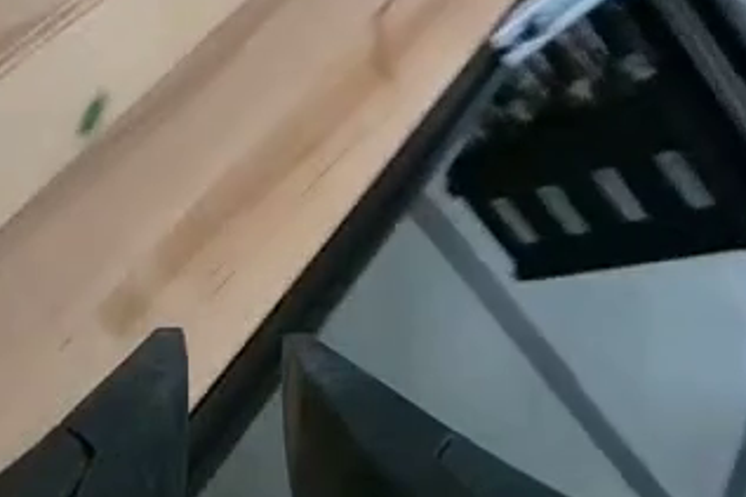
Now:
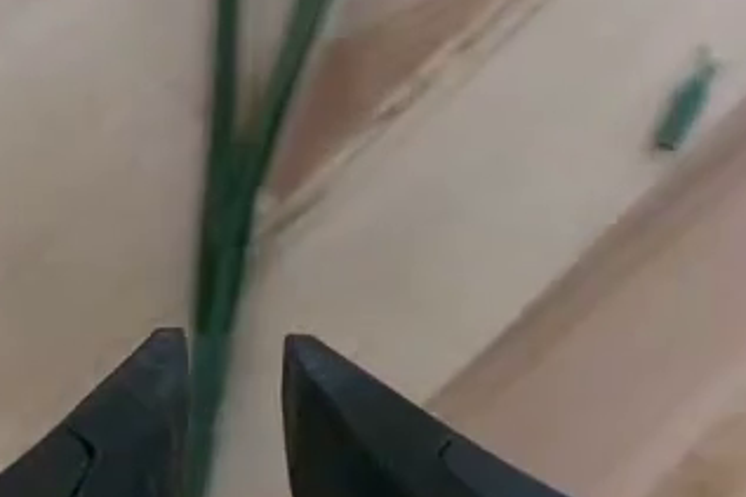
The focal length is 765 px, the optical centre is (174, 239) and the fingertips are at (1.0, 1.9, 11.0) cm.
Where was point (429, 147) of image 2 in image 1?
out of view
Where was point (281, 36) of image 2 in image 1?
out of view
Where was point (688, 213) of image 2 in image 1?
[103, 164]
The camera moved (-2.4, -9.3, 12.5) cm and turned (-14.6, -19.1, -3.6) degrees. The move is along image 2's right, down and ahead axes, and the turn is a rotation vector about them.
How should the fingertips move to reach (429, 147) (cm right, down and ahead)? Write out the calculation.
Same point in image 1: out of view, so can't triangulate
Depth by eye ≈ 13.0 cm
Right of the camera = (x - centre x) * depth / focal length = (429 - 174) * 13.0 / 765 = 4.3 cm
Down from the camera = (y - centre y) * depth / focal length = (147 - 239) * 13.0 / 765 = -1.6 cm
From the fingertips = (right, down, depth) - fingertips = (4.3, -1.6, 13.0) - (1.0, 1.9, 11.0) = (3.3, -3.5, 2.0) cm
Between the fingers? no
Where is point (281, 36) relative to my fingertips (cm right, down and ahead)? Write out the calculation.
Same point in image 1: out of view, so can't triangulate
Depth by eye ≈ 12.4 cm
Right of the camera = (x - centre x) * depth / focal length = (281 - 174) * 12.4 / 765 = 1.7 cm
Down from the camera = (y - centre y) * depth / focal length = (36 - 239) * 12.4 / 765 = -3.3 cm
From the fingertips = (right, down, depth) - fingertips = (1.7, -3.3, 12.4) - (1.0, 1.9, 11.0) = (0.7, -5.2, 1.4) cm
Between the fingers? no
